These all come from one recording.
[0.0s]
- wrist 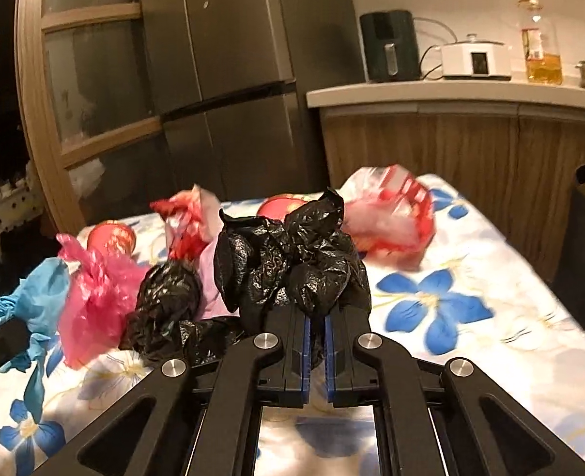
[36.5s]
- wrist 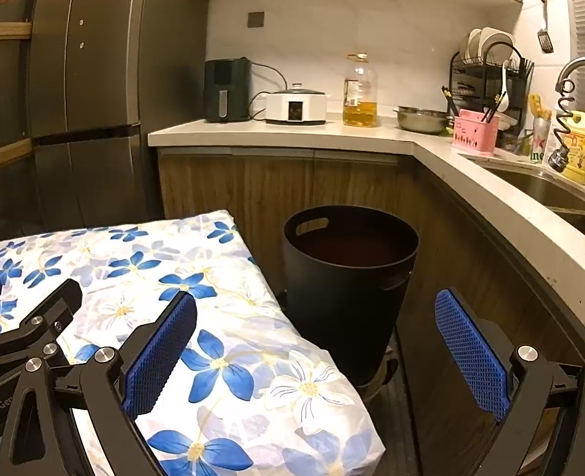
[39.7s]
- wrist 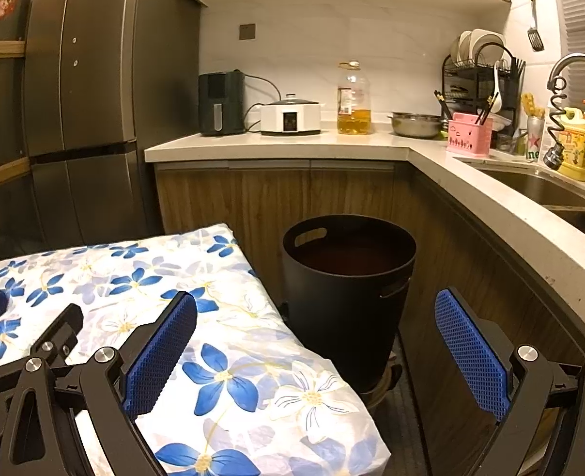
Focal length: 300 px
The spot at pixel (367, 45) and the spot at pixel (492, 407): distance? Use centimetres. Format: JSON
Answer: {"answer_cm": 158}
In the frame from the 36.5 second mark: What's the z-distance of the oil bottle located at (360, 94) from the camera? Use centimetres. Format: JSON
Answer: {"answer_cm": 114}
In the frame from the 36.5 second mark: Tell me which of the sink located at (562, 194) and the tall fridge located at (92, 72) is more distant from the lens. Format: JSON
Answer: {"answer": "tall fridge"}
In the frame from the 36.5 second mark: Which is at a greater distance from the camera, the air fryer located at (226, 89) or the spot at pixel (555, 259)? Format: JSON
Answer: {"answer": "air fryer located at (226, 89)"}
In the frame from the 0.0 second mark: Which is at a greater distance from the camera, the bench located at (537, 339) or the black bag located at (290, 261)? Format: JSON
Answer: {"answer": "bench"}
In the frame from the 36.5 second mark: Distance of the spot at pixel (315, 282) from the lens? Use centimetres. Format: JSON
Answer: {"answer_cm": 41}
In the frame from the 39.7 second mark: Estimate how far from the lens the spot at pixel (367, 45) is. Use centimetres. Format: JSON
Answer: {"answer_cm": 122}
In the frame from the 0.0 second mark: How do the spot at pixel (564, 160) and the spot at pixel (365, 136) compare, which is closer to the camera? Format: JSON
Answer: {"answer": "spot at pixel (564, 160)"}
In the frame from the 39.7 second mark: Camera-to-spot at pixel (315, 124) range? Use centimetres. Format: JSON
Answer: {"answer_cm": 120}
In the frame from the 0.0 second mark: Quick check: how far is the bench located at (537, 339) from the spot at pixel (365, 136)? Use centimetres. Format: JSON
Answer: {"answer_cm": 79}
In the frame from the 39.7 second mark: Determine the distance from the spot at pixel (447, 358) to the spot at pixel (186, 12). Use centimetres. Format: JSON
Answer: {"answer_cm": 172}
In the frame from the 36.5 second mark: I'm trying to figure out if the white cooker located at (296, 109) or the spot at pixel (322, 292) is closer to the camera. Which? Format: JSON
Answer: {"answer": "spot at pixel (322, 292)"}
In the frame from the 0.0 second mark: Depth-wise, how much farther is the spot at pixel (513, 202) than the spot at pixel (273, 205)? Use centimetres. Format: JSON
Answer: {"answer_cm": 37}
